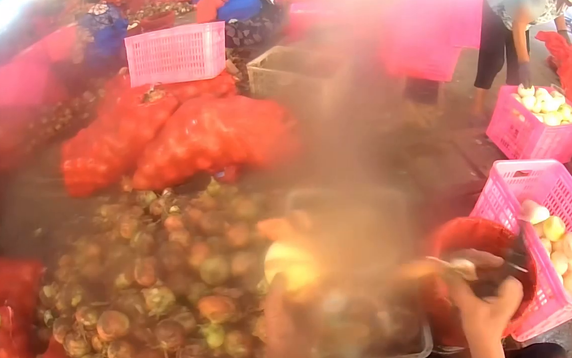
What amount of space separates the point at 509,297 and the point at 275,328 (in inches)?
11.69

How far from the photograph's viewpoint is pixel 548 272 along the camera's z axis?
524 mm

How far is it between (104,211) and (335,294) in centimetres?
109.6

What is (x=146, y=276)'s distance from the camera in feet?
2.42

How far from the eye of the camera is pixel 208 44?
1.43 meters

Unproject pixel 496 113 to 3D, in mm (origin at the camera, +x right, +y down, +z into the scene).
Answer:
(1011, -331, 1220)

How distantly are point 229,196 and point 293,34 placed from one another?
1630 millimetres

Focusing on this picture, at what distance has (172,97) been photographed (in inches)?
52.32

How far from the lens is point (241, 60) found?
218.7 cm

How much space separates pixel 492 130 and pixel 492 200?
26.22 inches

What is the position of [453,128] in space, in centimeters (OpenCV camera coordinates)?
(83.5, -26.1, 137.8)

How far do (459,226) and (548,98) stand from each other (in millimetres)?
971

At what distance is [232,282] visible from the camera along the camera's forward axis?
882 millimetres

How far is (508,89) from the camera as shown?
3.693 ft

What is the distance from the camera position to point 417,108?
1410mm

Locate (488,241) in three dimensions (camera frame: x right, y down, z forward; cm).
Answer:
(49.9, 15.7, 63.5)

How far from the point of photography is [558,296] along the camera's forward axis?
483 millimetres

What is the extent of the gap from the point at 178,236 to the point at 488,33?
1758 mm
